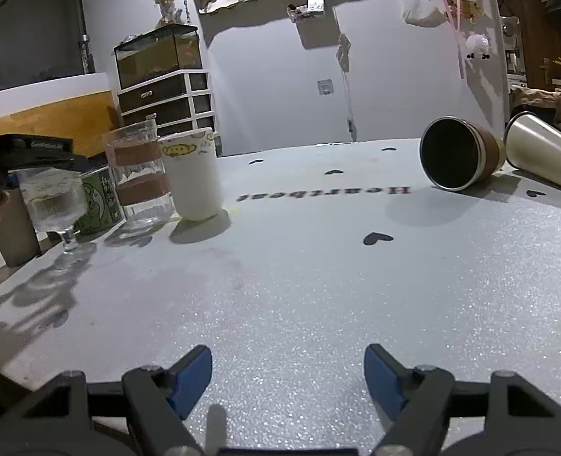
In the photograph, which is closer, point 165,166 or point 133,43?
point 165,166

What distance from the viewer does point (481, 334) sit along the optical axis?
0.161 m

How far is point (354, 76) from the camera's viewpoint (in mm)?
1225

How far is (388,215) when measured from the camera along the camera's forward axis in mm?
332

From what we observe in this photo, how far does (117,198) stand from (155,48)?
1.025 m

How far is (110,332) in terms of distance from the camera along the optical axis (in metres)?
0.223

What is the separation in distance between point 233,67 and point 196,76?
157mm

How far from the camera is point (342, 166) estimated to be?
1.797 ft

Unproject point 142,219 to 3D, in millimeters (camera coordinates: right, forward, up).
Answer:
(-178, 445, 14)

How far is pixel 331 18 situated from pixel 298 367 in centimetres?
130.7

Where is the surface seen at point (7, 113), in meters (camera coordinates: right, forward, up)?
(-1.034, 1.034, 0.463)

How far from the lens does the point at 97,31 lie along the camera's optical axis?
143.1 centimetres

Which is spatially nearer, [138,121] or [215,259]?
[215,259]

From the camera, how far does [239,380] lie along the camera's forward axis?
166 millimetres

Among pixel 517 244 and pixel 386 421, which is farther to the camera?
pixel 517 244

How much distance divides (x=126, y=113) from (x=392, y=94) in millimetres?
1022

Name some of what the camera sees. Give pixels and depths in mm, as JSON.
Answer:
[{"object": "table", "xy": [381, 290], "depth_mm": 218}, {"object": "dark-lined brown cup", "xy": [461, 161], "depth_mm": 365}, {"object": "cream paper cup", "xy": [546, 156], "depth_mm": 337}]

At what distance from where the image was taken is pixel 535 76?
2508mm
